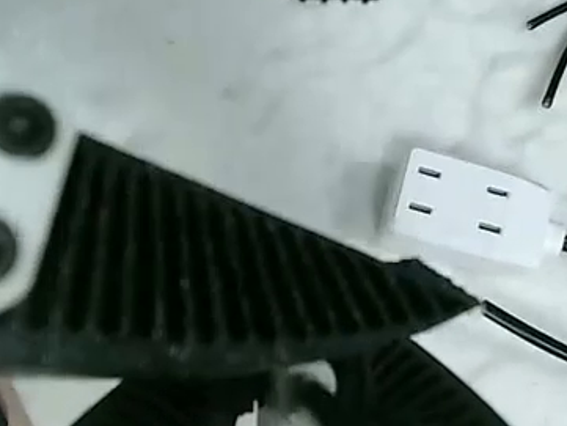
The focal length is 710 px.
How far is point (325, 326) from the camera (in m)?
0.084
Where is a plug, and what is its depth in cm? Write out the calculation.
Pixel: (454, 205)
Endpoints: (397, 192), (563, 237)
Span in pixels = sqrt((563 - 397)**2 + (237 - 192)**2) = 172 px
Real span ~ 5.6 cm
Distance = focal length * real span / span in pixels = 710 * 5.6 / 172 = 23.1 cm
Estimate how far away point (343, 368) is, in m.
0.112
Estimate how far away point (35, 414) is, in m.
0.209
